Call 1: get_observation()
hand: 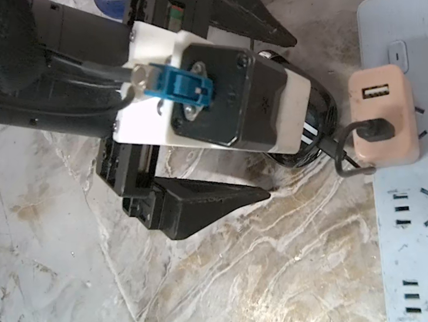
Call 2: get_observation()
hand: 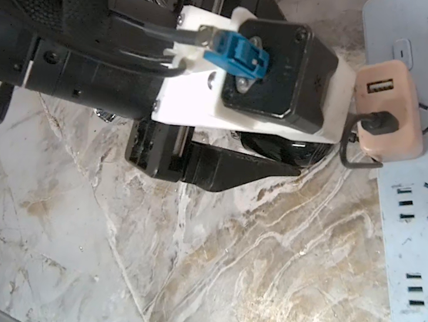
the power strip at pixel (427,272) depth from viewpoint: 190 millimetres
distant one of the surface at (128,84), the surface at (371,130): the surface at (128,84)
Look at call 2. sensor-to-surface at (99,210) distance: 387 millimetres
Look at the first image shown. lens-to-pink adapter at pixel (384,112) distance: 161 millimetres
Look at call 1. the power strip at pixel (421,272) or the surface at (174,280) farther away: the surface at (174,280)
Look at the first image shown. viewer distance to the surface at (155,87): 157 millimetres
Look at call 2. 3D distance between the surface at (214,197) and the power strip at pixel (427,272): 166 millimetres
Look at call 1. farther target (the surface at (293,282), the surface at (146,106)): the surface at (293,282)
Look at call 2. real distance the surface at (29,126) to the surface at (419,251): 400 millimetres
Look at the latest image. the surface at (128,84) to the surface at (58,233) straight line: 263 millimetres
